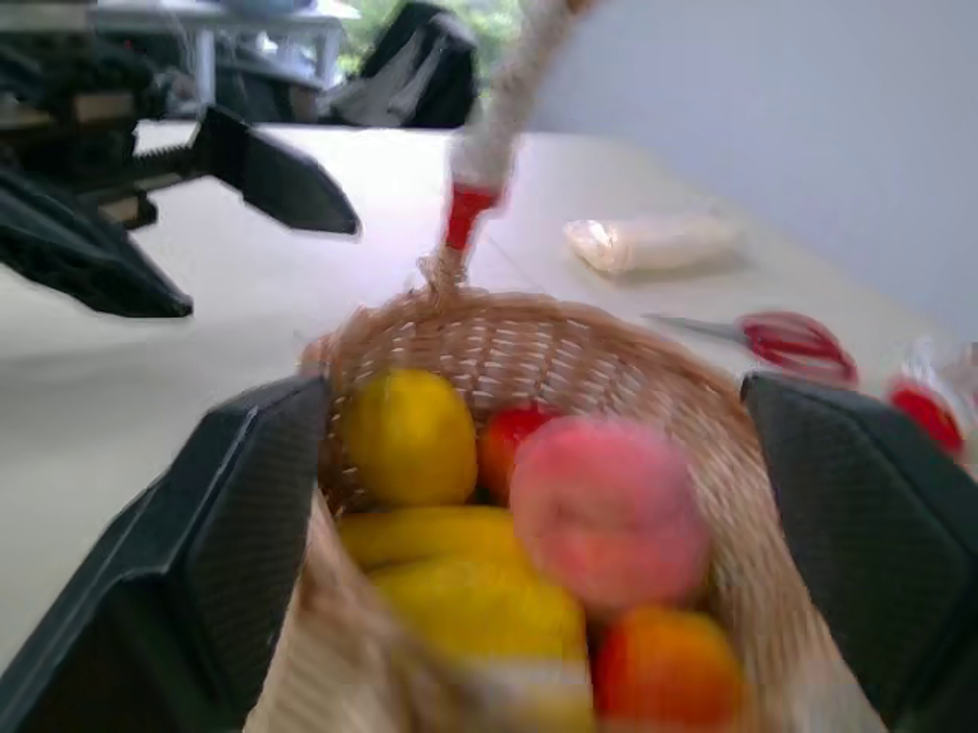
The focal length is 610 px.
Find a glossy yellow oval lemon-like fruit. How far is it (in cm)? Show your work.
Position in the image: (408, 428)
Opposite edges: (408, 370), (408, 506)
Apparent size = 506 - 370 = 136 px
True size ≈ 5.3 cm
Depth = focal length · true size / apparent size = 610 · 5.3 / 136 = 23.8 cm
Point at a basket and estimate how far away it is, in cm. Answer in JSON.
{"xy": [352, 672], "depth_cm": 12.9}
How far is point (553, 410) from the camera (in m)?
0.282
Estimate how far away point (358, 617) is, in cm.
12.6
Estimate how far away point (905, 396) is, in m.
0.405
